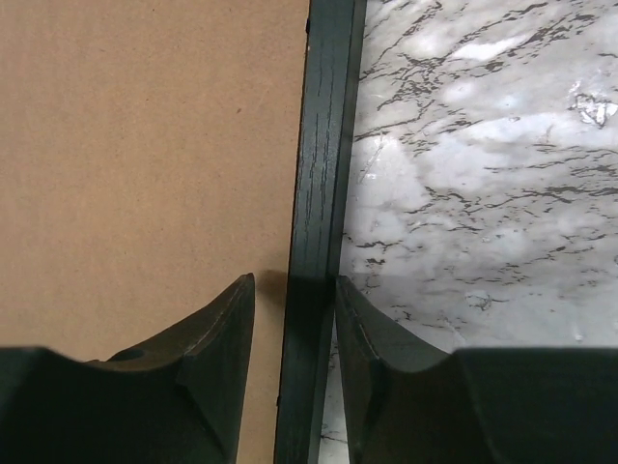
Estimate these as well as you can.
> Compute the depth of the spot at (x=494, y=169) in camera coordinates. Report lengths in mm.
124 mm.
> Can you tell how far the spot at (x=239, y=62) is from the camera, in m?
0.150 m.
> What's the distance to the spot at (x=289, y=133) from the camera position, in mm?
148 mm.
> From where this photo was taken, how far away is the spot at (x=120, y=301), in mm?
197 mm.
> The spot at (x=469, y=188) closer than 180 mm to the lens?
Yes.
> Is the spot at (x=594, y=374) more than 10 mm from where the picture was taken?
Yes.
